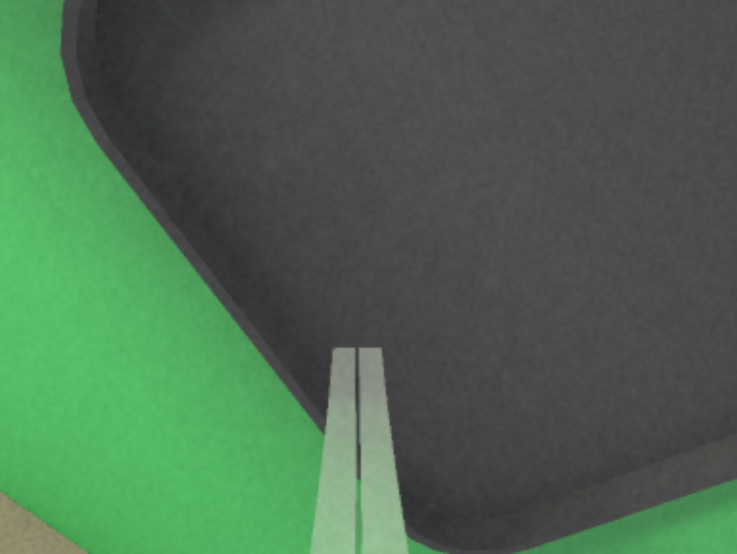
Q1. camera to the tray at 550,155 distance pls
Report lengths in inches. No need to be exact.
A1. 9 in.

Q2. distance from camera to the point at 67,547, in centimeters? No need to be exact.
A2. 30 cm.

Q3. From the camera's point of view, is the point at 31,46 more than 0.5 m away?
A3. No.

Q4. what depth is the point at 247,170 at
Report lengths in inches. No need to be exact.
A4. 9 in.

